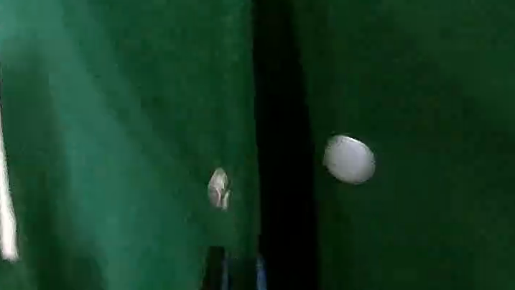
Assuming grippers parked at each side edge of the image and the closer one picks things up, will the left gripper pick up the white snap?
no
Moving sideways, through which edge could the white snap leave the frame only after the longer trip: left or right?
left
